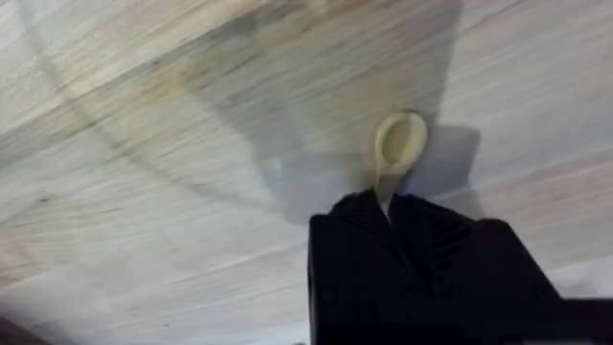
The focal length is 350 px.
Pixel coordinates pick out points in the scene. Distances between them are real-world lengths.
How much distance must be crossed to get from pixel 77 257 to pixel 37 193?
55 mm

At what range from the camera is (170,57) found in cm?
16.4

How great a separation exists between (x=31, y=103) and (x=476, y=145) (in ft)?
0.76

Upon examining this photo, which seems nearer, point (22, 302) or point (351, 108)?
point (351, 108)

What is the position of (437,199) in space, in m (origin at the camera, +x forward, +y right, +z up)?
(0.209, 0.080, -0.014)

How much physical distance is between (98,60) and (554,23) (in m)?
0.21

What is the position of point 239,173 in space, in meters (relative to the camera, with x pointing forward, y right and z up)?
(0.200, -0.037, 0.001)

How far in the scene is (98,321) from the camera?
0.926ft

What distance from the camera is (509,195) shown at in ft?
0.68

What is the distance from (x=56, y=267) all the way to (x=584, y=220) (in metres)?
0.35

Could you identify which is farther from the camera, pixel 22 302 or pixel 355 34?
pixel 22 302

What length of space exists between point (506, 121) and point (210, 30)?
153mm

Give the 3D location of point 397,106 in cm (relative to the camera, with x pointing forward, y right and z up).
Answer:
(17.6, 4.8, 3.5)

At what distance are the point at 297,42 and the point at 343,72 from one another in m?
0.03

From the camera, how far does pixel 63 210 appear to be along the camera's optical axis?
0.22 metres

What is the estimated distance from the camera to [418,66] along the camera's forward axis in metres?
0.17

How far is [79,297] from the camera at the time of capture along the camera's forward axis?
10.46 inches

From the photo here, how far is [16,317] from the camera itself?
11.06 inches

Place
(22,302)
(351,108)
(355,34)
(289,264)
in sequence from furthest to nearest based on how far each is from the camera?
(22,302) → (289,264) → (351,108) → (355,34)

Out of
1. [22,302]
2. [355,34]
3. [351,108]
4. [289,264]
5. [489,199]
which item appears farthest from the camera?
[22,302]

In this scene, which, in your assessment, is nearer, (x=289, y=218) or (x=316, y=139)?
(x=316, y=139)

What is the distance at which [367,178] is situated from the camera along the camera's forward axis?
8.05 inches

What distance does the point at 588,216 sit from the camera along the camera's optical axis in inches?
8.46
